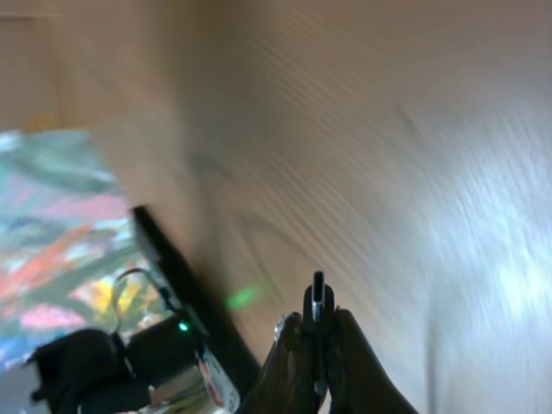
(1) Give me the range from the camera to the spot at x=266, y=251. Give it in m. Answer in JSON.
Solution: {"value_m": 0.286}
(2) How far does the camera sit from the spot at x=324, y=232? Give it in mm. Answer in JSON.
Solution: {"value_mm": 218}
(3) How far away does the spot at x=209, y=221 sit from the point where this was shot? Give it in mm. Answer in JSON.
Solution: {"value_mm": 359}
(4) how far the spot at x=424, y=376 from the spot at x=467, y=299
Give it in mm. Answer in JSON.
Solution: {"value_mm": 62}
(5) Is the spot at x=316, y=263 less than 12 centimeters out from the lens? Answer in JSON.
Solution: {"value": false}
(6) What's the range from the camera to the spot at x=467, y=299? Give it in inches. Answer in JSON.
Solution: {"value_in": 6.0}
